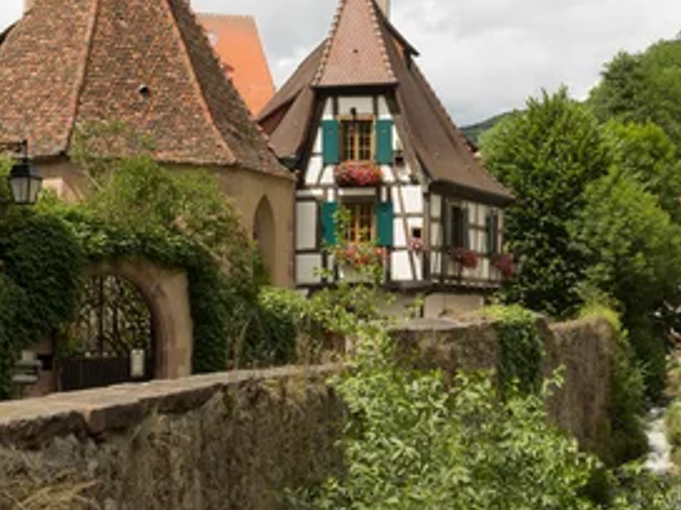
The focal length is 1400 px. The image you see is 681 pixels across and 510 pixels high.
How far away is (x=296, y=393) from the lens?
31.1 ft

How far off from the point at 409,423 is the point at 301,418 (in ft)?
3.13

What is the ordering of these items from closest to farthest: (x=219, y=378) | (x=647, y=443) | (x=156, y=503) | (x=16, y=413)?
(x=16, y=413), (x=156, y=503), (x=219, y=378), (x=647, y=443)

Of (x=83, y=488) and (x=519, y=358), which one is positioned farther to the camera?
(x=519, y=358)

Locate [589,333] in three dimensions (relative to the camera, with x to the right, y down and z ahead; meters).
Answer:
(5.37, 1.70, 29.99)

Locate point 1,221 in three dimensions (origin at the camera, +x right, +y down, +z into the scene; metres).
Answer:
(-3.98, -0.40, 16.60)

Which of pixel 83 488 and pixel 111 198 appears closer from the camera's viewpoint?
pixel 83 488

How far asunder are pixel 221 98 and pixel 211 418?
1842 centimetres

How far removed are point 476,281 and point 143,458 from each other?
31.1 metres

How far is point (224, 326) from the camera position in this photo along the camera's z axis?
784 inches

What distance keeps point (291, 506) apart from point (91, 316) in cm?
1201

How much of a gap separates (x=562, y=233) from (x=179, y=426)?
118 ft

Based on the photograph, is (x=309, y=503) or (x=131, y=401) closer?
(x=131, y=401)

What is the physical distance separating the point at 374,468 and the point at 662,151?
4829 cm

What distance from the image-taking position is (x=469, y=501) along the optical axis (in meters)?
8.05

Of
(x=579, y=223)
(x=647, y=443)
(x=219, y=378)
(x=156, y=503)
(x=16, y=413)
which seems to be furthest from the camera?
(x=579, y=223)

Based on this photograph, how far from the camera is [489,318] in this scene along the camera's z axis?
20.2 m

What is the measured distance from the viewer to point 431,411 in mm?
9140

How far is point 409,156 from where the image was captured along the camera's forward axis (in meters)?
34.7

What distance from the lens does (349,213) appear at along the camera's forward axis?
34.0 m

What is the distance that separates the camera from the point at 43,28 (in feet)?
84.2

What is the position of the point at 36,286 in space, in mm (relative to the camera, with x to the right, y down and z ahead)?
(-3634, 374, 16883)

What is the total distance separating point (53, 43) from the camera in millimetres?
25290
